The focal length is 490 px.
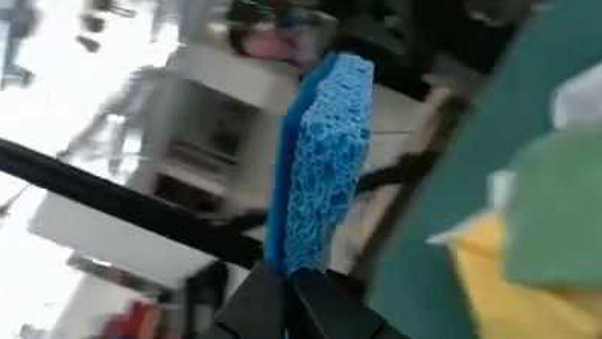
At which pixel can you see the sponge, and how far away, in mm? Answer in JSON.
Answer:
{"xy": [318, 149], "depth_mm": 94}

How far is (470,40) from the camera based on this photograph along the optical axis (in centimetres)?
58.8

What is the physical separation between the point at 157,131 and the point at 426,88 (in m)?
3.721

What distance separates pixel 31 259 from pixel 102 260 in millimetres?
618

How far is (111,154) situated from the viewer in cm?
431.7

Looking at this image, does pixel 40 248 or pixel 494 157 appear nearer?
pixel 494 157

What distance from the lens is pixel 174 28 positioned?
438.7cm

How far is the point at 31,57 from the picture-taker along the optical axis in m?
3.772

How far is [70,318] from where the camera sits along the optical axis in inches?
153.10

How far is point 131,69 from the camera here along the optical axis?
435.0 cm

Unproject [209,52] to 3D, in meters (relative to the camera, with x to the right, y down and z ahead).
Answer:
(-0.844, -1.057, 4.469)

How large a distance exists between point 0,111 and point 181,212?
11.992 feet

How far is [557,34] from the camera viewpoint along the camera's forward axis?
1.154ft

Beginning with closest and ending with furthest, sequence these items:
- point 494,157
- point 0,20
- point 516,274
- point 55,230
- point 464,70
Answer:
point 516,274 < point 494,157 < point 464,70 < point 0,20 < point 55,230

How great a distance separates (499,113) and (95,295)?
4.201 m

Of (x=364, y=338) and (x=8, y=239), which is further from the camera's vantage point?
(x=8, y=239)

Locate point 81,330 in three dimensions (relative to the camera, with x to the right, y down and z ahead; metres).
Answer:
(-1.856, 1.362, 3.908)

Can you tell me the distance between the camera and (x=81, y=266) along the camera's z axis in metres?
3.956
